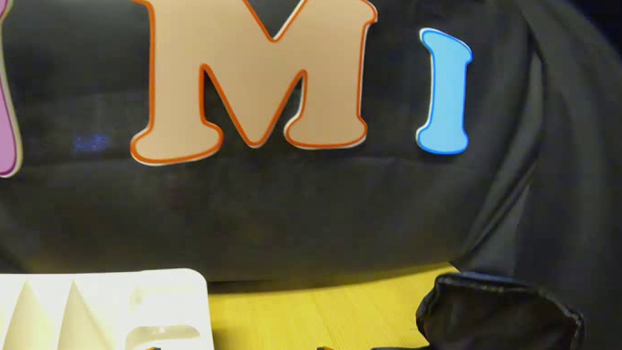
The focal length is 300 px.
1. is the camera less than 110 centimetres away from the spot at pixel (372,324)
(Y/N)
Y
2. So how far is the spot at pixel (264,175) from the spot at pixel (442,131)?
31.1 centimetres
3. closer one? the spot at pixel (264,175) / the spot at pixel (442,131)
the spot at pixel (264,175)
